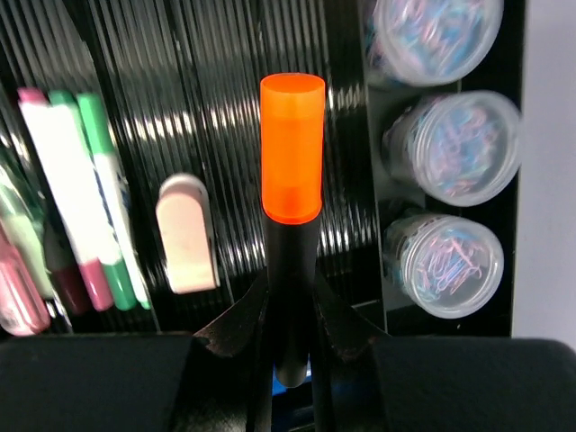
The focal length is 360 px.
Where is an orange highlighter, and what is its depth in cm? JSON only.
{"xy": [292, 98], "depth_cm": 7.1}
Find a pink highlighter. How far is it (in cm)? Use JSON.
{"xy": [24, 317], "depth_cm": 18.3}
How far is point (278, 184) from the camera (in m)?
0.083
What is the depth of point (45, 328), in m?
0.190
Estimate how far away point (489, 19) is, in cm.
16.7
